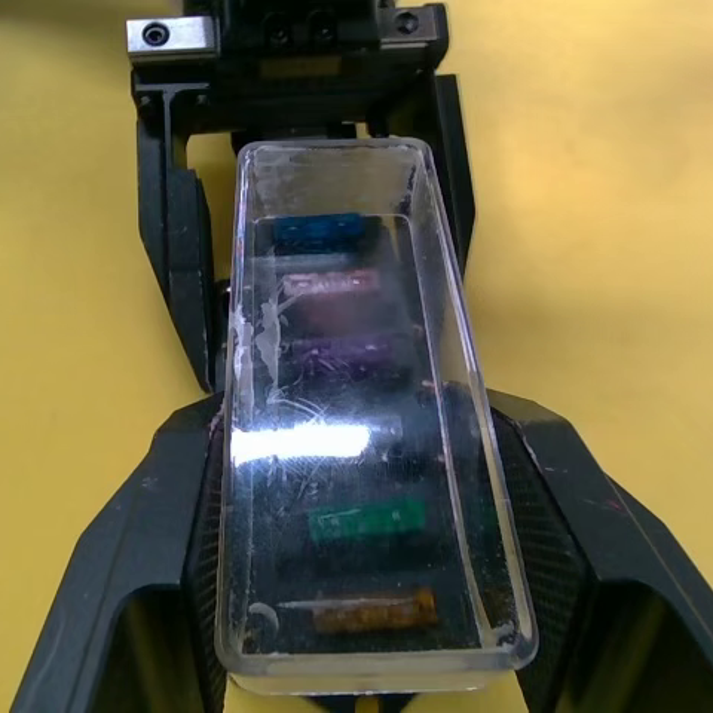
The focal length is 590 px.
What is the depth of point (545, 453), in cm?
7.4
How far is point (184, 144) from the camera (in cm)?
14.9
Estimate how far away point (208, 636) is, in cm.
6.6
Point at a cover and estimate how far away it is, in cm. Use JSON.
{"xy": [360, 430], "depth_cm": 9.2}
